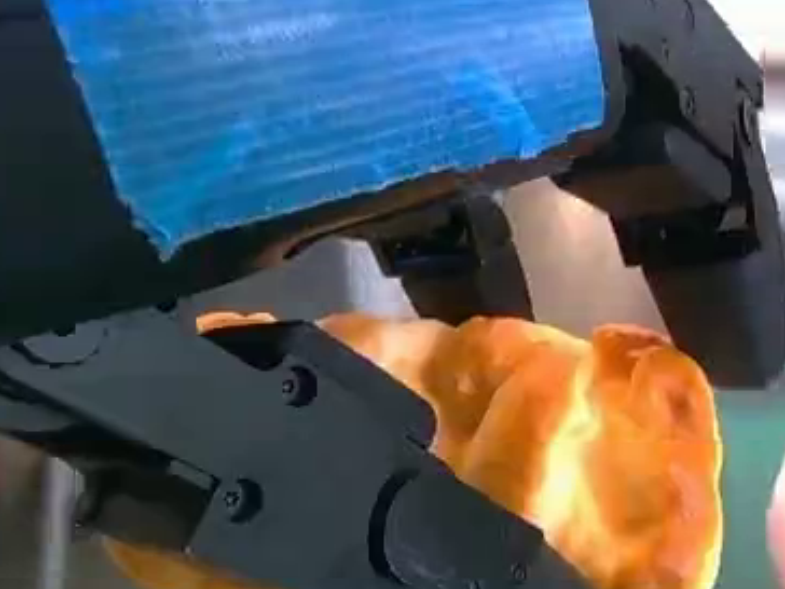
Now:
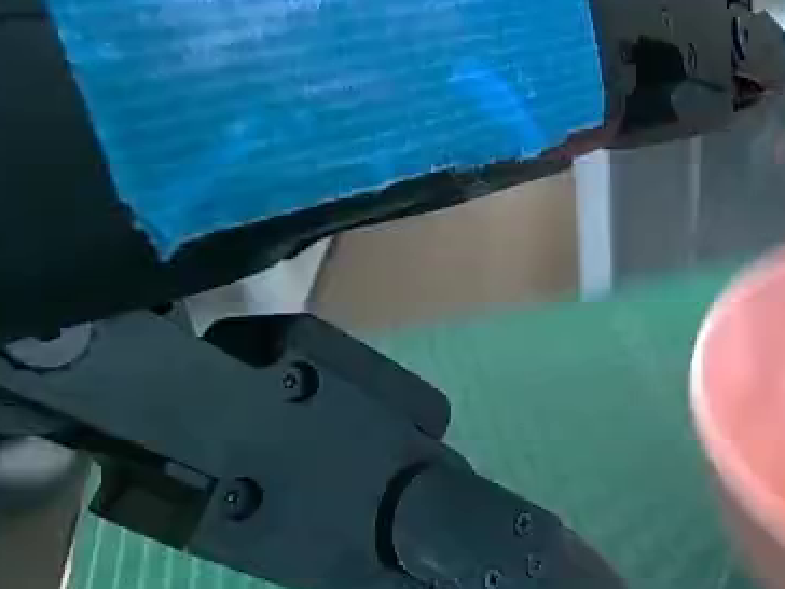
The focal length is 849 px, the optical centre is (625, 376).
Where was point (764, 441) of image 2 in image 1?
out of view
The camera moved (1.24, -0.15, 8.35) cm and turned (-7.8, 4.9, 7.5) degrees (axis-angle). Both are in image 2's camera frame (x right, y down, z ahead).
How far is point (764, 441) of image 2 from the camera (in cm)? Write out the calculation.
Match in image 1: out of view, so can't triangulate
Depth ~ 33.3 cm
